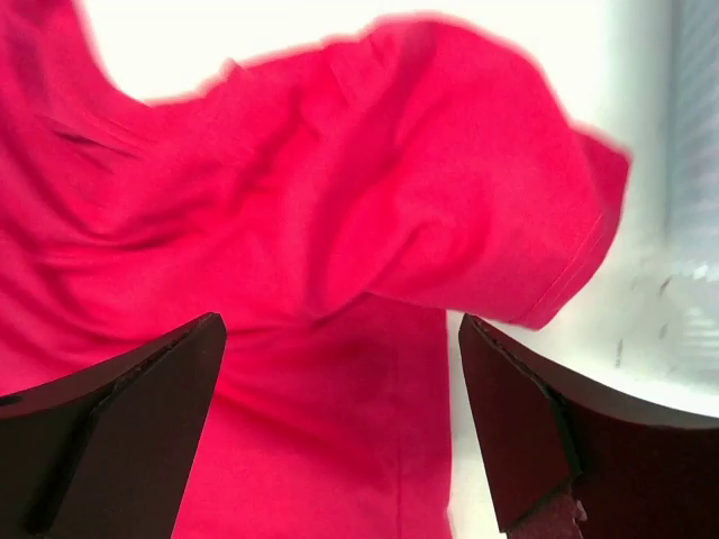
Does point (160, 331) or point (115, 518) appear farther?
point (160, 331)

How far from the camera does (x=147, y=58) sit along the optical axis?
23.7 centimetres

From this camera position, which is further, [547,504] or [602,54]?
[602,54]

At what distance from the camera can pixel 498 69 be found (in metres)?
0.222

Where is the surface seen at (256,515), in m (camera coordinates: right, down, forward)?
(-0.060, 0.138, 0.251)

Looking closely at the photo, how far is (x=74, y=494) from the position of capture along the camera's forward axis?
0.072m

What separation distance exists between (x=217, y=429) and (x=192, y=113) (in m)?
0.176

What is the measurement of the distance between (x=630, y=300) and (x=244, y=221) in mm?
208

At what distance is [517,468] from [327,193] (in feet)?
0.544

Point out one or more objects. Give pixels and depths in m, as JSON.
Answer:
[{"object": "cloth", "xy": [337, 168], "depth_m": 0.229}]

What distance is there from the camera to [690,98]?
0.681ft

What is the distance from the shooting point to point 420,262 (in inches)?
9.10

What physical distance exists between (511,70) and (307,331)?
0.173 m

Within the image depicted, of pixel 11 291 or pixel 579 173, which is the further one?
pixel 11 291

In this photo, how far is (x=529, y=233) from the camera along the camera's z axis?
215mm

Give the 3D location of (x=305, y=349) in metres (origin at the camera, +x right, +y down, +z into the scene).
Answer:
(-0.031, 0.041, 0.244)

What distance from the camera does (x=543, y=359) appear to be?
10.3 cm

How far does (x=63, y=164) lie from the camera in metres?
0.243
